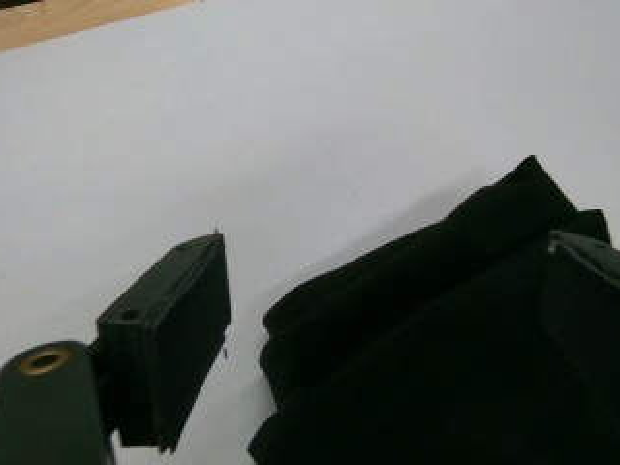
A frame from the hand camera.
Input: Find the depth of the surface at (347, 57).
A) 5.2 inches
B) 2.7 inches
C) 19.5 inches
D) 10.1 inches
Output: D) 10.1 inches
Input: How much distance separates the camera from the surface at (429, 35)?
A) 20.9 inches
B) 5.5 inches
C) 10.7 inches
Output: C) 10.7 inches
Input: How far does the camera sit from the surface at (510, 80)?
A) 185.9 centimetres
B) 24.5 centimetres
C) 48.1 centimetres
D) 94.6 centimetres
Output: B) 24.5 centimetres
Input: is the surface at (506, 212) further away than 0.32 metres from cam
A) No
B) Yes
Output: A) No
